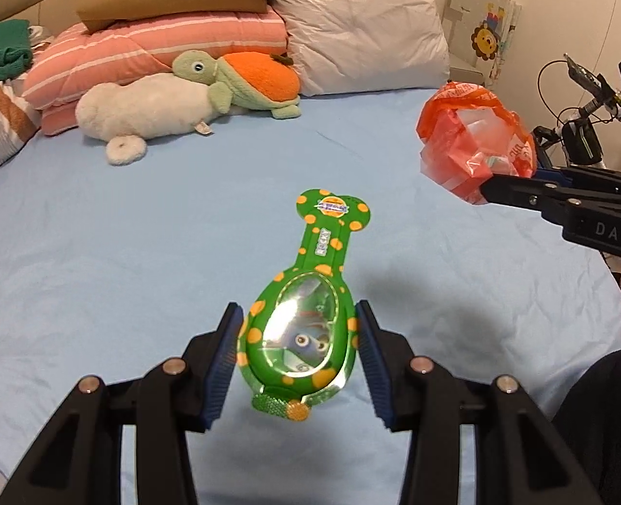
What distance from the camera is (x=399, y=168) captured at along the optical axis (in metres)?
0.465

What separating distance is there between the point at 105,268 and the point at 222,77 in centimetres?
38.2

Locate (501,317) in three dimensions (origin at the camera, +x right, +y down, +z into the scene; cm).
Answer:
(24.5, 8.7, 32.0)

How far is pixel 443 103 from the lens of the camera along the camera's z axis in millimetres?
139

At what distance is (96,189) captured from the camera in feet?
1.233

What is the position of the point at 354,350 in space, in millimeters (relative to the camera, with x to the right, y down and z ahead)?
(17, 38, 109)

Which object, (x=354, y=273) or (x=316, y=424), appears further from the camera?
(x=354, y=273)

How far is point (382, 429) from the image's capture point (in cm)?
24.2

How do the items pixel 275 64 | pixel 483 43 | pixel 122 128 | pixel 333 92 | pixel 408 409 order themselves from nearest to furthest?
pixel 408 409, pixel 122 128, pixel 275 64, pixel 333 92, pixel 483 43

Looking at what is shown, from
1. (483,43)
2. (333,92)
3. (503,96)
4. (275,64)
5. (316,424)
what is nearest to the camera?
(316,424)

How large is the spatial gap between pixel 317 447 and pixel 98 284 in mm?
301

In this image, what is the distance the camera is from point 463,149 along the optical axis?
14.5 cm

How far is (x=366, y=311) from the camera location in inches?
4.31

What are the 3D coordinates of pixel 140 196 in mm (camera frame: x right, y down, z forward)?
(-245, -79, 374)

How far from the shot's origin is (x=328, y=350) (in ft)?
0.339

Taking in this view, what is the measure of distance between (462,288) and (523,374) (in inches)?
5.65

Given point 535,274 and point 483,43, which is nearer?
point 535,274

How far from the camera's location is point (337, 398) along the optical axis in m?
0.258

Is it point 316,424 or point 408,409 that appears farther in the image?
point 316,424

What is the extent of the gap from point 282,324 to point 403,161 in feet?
1.462

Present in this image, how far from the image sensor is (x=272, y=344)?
10.3cm

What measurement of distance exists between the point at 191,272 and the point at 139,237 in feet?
0.309

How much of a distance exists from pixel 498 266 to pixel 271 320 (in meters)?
0.386
